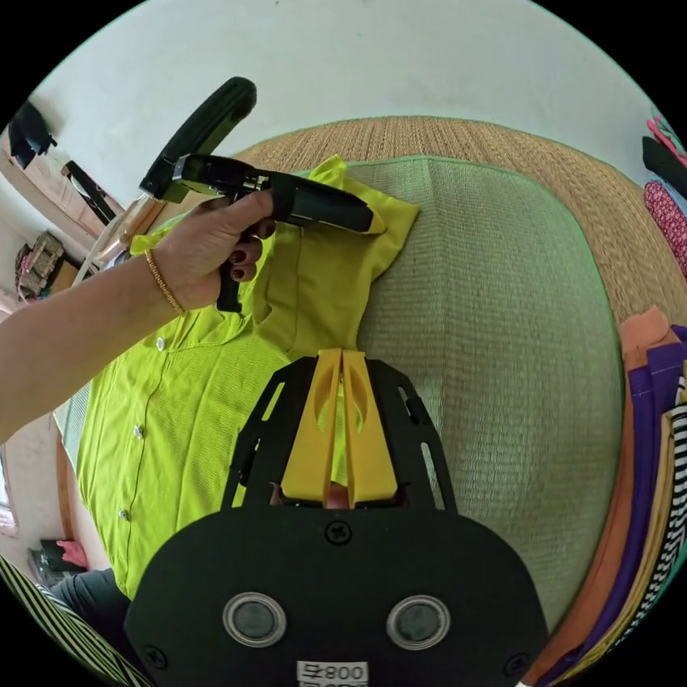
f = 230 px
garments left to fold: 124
Input: distance from camera to the spot at pixel (136, 387)? Use cm. No need to be exact.
Output: 33
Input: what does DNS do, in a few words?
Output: Translates domain names to IP addresses
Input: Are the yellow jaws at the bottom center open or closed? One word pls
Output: Closed
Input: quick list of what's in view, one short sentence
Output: A lime green buttoned garment on a woven mat, a hand holding a black device with a yellow tip, a black and yellow gripper, and colorful fabrics at the right edge.
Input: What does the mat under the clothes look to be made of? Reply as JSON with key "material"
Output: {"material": "woven straw or reed"}
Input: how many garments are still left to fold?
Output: 124 garments
